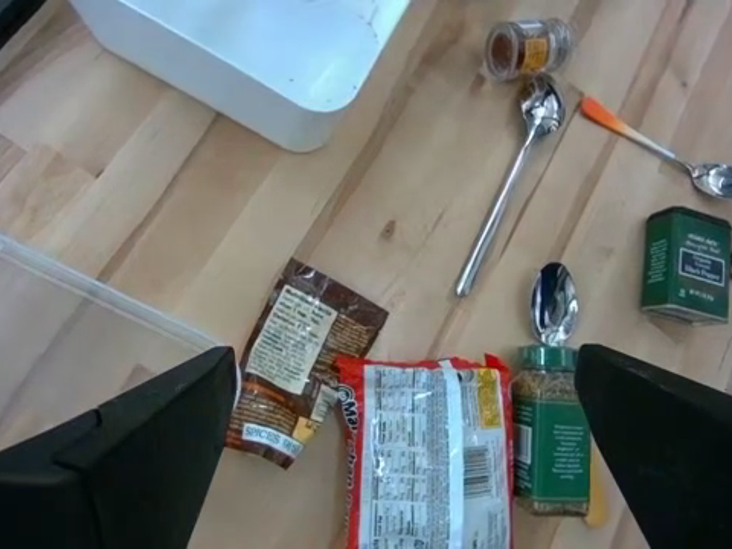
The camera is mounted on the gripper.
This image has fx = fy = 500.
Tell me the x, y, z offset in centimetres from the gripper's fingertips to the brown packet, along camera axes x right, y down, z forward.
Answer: (-3.8, 0.9, 21.6)
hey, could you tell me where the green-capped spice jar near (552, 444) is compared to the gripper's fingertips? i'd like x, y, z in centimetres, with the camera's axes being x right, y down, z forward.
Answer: (11.1, 8.7, 20.5)
